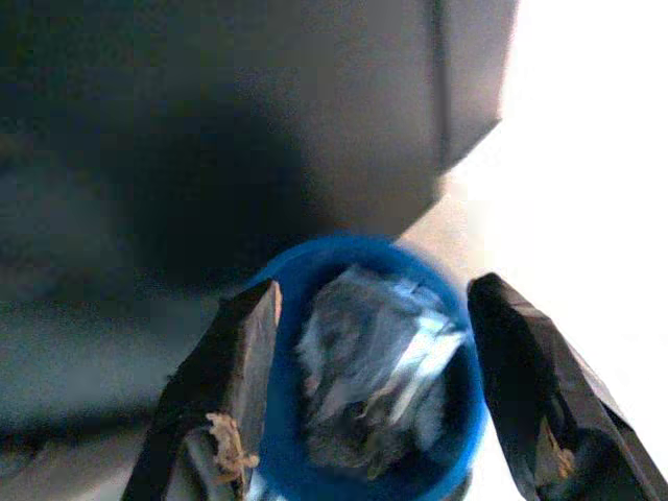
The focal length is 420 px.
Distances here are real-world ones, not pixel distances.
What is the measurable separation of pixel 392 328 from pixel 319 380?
0.406 ft

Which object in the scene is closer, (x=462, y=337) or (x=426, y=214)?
(x=462, y=337)

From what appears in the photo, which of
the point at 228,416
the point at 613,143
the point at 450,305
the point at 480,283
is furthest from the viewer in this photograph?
the point at 613,143

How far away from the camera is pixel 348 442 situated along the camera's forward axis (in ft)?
1.678

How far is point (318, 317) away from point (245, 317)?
1.458ft

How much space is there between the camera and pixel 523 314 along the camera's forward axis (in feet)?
0.268

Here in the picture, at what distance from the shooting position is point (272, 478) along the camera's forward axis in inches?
18.09

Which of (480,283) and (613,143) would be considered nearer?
(480,283)

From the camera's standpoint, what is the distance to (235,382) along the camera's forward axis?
72 millimetres

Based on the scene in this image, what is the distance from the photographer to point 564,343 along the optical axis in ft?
0.246

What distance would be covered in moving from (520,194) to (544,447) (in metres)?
0.766

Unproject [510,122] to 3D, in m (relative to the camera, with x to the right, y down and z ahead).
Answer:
(0.326, -0.229, 0.782)

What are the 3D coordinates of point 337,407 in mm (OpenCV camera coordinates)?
(4, 192, 509)

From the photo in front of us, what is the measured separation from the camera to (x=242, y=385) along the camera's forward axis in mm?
74

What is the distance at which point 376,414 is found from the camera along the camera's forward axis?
48.8 centimetres

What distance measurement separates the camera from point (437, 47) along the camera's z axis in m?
0.441

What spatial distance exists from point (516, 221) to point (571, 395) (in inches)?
29.61

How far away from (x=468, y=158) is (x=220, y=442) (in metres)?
0.752

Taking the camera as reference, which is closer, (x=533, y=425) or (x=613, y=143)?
(x=533, y=425)

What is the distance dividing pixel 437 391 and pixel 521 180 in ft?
1.487

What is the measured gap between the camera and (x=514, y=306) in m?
0.085

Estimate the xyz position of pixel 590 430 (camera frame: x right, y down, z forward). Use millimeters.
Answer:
(38, 27, 63)

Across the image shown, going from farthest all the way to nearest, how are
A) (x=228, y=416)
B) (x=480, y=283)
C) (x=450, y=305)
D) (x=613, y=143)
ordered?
(x=613, y=143), (x=450, y=305), (x=480, y=283), (x=228, y=416)
